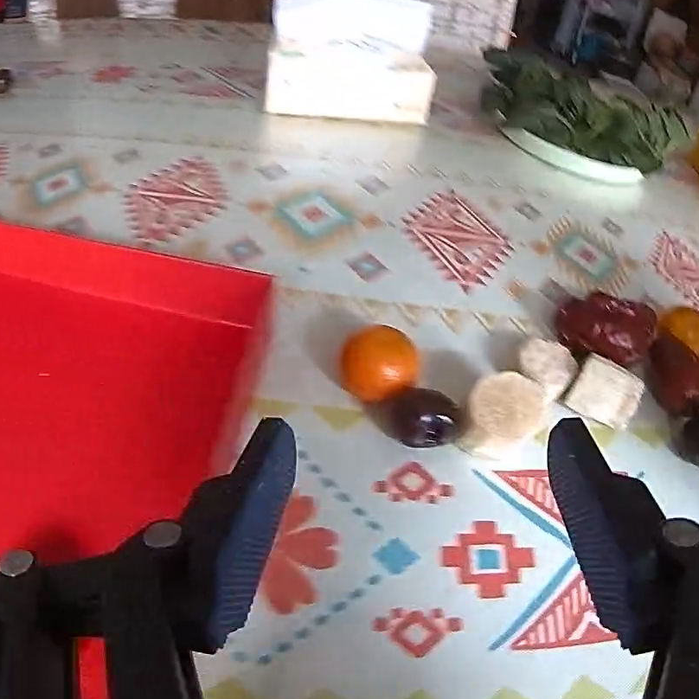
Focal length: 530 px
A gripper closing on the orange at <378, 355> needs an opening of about 34 mm.
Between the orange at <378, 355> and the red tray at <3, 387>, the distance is 174 mm.
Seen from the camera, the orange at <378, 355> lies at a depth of 217 mm.
